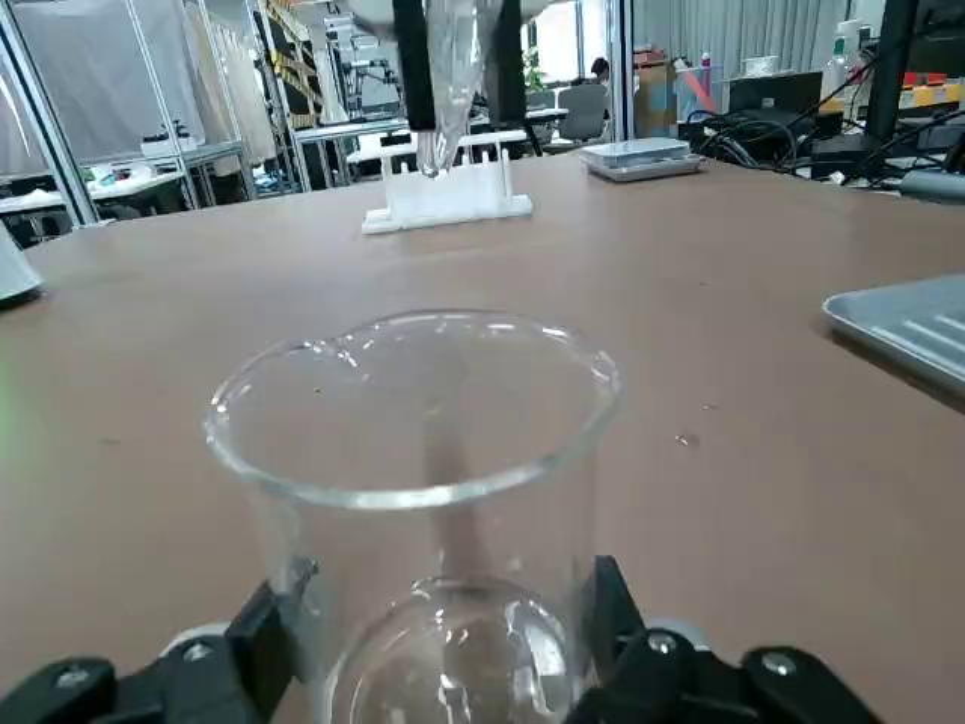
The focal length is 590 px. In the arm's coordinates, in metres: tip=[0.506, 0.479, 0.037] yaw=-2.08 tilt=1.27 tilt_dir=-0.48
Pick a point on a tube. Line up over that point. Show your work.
Tube: at (450, 62)
Going straight down, the gripper lands at: (468, 659)
Error right in the image ≈ 0.011 m (as if seen from straight overhead; perspective puts the point's pixel left of the landing spot)
Error up in the image ≈ 0.106 m
Image right, in the arm's axes = (cos(yaw), sin(yaw)) = (cos(-2.08), sin(-2.08)) = (-0.487, -0.873)
Image up, in the arm's axes = (-sin(yaw), cos(yaw)) = (0.873, -0.487)
Move = error right × image right + error up × image up = 0.011 × (-0.487, -0.873) + 0.106 × (0.873, -0.487) = (0.087, -0.061) m
Target = tip + move = (0.506, 0.479) + (0.087, -0.061) = (0.593, 0.418) m
Length of the move = √(0.087² + (-0.061)²) = 0.106 m
Lined up before moving (within 0.02 m)? 0.106 ≥ 0.02, so no
